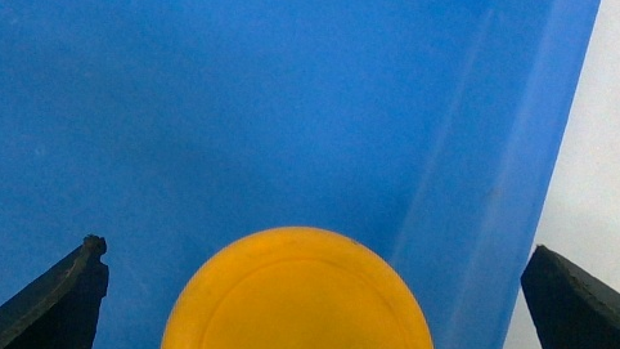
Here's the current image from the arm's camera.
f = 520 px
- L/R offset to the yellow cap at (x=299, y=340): 0.4 cm to the left.
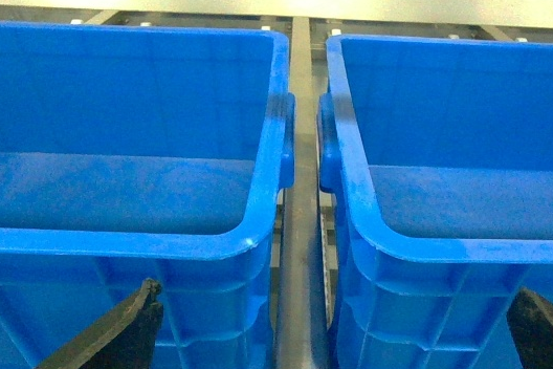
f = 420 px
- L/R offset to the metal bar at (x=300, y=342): 0.8 cm to the left.
